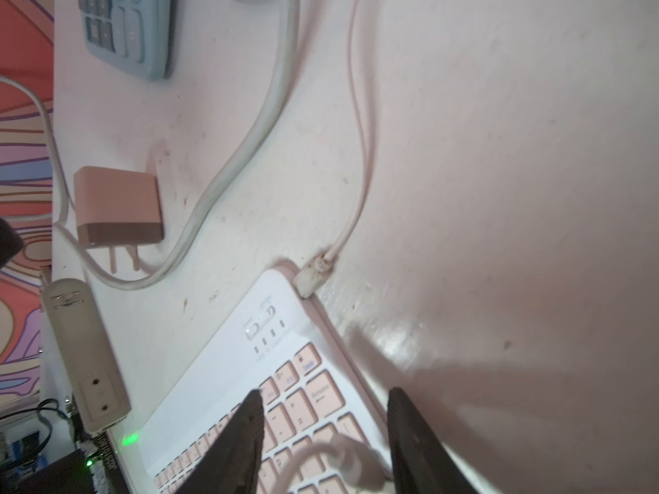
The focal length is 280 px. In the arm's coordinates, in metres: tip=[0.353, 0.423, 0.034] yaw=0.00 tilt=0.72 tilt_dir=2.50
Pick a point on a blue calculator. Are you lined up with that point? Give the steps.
Blue calculator: pixel (123, 26)
Where the gripper would land, going straight down: (355, 382)
Error right in the picture ≈ -0.149 m
Error up in the picture ≈ 0.169 m
Picture right, in the arm's axes = (cos(yaw), sin(yaw)) = (cos(0.00), sin(0.00)) = (1.000, 0.000)
Picture up, in the arm's axes = (-sin(yaw), cos(yaw)) = (0.000, 1.000)
Move = error right × picture right + error up × picture up = -0.149 × (1.000, 0.000) + 0.169 × (0.000, 1.000) = (-0.149, 0.169) m
Target = tip + move = (0.353, 0.423) + (-0.149, 0.169) = (0.204, 0.592) m
Length of the move = √((-0.149)² + 0.169²) = 0.225 m
Lined up (within 0.02 m)? 0.225 ≥ 0.02, so no
